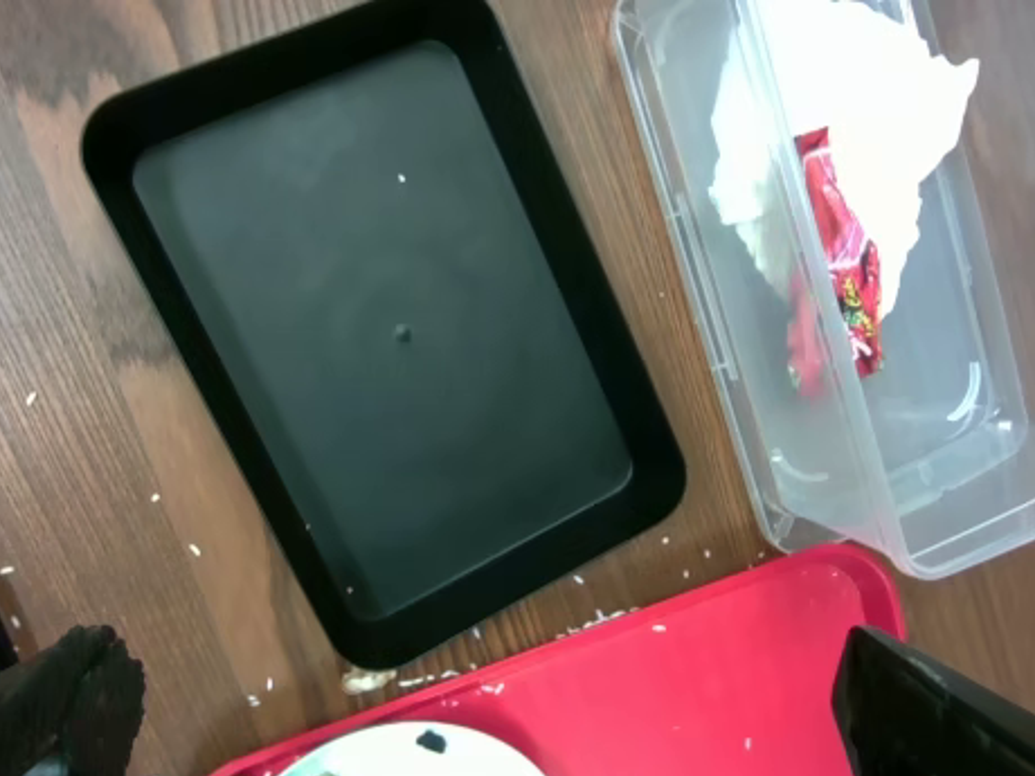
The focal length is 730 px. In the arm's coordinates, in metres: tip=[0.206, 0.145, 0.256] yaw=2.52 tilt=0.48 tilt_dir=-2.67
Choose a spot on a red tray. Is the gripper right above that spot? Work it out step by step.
Red tray: pixel (662, 709)
Going straight down, the gripper lands at: (358, 456)
Offset right in the picture ≈ 0.164 m
Offset up in the picture ≈ -0.143 m
Picture right, in the arm's axes = (cos(yaw), sin(yaw)) = (cos(2.52), sin(2.52)) = (-0.813, 0.582)
Picture up, in the arm's axes = (-sin(yaw), cos(yaw)) = (-0.582, -0.813)
Move = offset right × picture right + offset up × picture up = 0.164 × (-0.813, 0.582) + (-0.143) × (-0.582, -0.813) = (-0.050, 0.212) m
Goal = tip + move = (0.206, 0.145) + (-0.050, 0.212) = (0.156, 0.357) m
Distance to move = √((-0.050)² + 0.212²) = 0.218 m
Lined up (within 0.02 m)? 0.218 ≥ 0.02, so no
